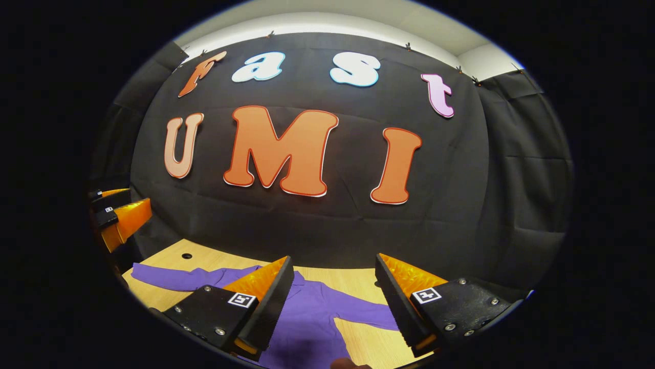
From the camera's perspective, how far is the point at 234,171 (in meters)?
0.489

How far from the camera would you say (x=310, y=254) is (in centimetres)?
63.4

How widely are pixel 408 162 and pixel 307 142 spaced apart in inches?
13.88

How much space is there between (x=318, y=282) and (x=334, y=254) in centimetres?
15.5

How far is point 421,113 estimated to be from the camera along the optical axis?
0.493 meters

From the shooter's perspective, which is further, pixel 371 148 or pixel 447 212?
pixel 447 212

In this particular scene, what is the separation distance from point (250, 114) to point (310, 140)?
23.0 cm

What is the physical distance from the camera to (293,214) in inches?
21.96

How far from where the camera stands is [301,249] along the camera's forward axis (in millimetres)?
620

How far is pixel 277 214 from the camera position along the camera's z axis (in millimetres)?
553

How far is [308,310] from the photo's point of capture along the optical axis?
0.363 m

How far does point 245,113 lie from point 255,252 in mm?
622

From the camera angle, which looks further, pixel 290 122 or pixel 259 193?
pixel 259 193

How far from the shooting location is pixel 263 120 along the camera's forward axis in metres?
0.453

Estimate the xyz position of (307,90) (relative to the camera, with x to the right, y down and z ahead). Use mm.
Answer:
(-73, -374, 460)

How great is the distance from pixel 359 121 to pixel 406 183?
295 millimetres

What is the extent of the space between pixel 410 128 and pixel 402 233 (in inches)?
18.80

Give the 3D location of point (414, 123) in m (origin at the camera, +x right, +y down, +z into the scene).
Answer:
(0.313, -0.271, 0.500)

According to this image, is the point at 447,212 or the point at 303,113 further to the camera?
the point at 447,212

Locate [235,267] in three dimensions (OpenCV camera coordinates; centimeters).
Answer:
(-39.3, 37.3, 53.3)

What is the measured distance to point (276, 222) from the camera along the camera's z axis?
56.5cm
